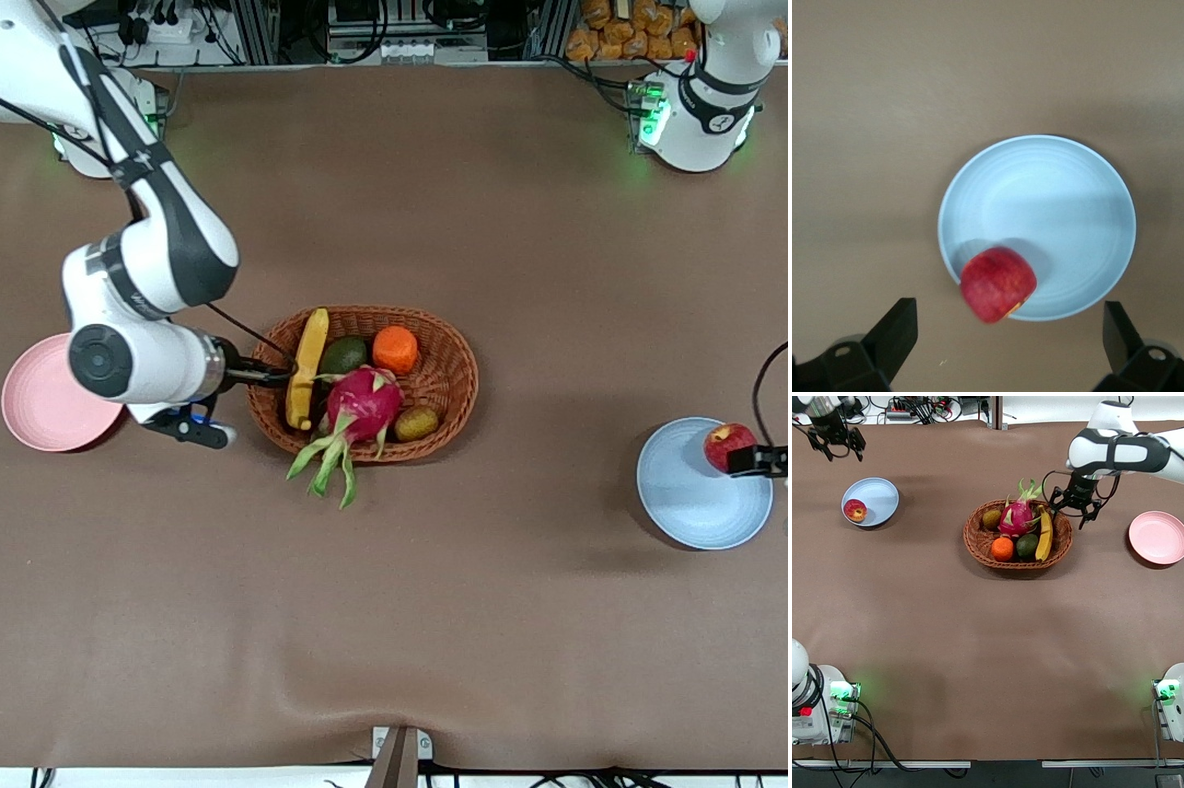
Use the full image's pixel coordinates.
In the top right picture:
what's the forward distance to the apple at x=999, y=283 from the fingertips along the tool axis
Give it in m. Looks like 0.122 m.
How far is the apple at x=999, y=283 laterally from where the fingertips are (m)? From here, 0.019 m to the left.
